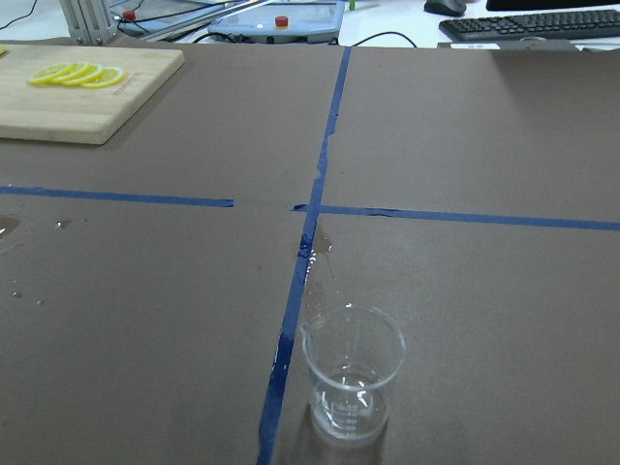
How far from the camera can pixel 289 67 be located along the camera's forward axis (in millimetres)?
625

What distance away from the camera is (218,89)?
57.6 centimetres

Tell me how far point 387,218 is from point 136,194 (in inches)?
8.98

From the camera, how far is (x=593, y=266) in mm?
331

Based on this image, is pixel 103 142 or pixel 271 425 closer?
pixel 271 425

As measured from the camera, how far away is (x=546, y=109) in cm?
51.4

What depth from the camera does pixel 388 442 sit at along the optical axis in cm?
24.0

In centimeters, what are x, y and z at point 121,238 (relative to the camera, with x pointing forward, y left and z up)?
(36.6, 15.5, -0.6)

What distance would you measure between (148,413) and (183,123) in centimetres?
34.6

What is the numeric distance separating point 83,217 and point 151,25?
31.13 inches

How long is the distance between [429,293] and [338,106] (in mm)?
297

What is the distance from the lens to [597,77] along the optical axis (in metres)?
0.578

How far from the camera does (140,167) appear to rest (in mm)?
446

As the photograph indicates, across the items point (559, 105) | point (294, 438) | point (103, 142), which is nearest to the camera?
point (294, 438)

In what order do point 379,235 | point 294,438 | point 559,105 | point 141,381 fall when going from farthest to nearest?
point 559,105 > point 379,235 > point 141,381 > point 294,438

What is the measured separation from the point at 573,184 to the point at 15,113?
1.926 feet

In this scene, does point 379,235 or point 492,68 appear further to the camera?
point 492,68

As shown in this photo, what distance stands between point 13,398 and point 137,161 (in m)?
0.255

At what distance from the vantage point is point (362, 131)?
0.488 meters

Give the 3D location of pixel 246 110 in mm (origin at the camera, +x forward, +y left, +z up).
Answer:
(530, 76, 142)

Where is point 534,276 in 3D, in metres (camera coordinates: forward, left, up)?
(0.325, -0.162, -0.033)

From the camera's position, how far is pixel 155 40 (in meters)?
0.972
